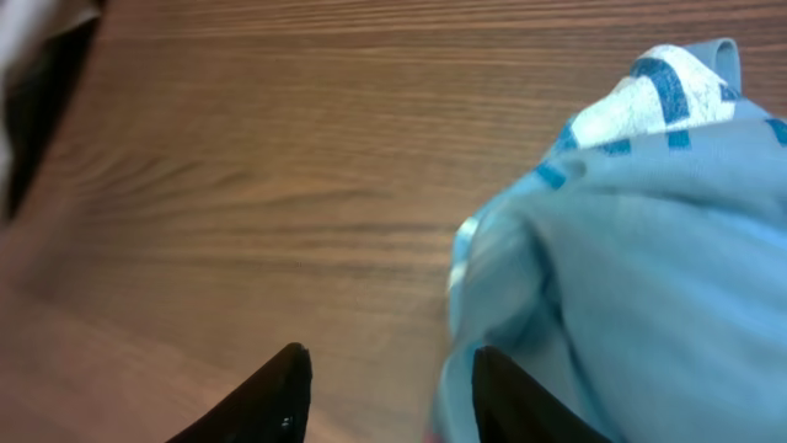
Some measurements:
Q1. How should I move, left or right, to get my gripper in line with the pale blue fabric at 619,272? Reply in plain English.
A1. To line up with the pale blue fabric at 619,272, the gripper must shift right.

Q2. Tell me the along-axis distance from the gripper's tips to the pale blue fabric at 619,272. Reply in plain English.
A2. The remaining forward travel before the fingers are even with the pale blue fabric at 619,272 is 33 millimeters.

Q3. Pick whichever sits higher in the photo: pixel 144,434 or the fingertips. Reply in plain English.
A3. The fingertips are higher in the photo.

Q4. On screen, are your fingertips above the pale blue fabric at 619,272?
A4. No.

